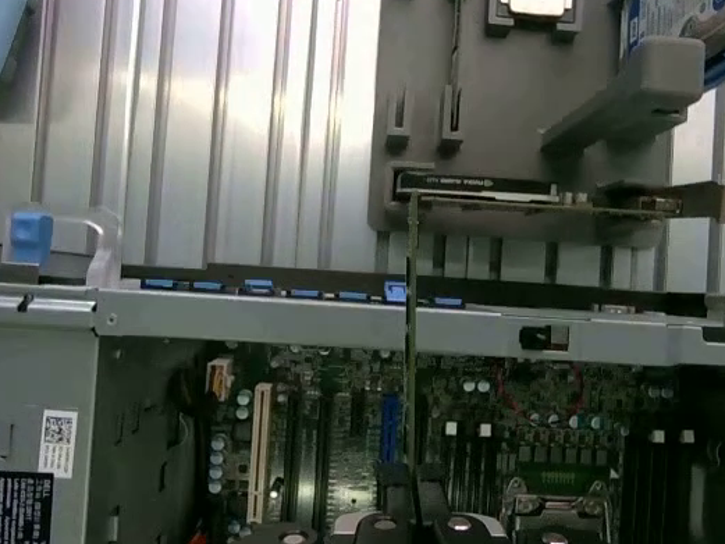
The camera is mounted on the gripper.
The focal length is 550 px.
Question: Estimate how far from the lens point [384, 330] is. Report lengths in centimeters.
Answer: ~21.0 centimeters

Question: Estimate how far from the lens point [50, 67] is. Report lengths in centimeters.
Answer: ~38.0 centimeters

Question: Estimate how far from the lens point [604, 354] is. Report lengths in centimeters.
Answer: ~21.1 centimeters

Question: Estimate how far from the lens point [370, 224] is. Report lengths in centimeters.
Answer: ~37.9 centimeters

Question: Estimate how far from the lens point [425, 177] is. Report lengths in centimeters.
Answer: ~30.6 centimeters

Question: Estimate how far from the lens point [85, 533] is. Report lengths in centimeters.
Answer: ~21.5 centimeters

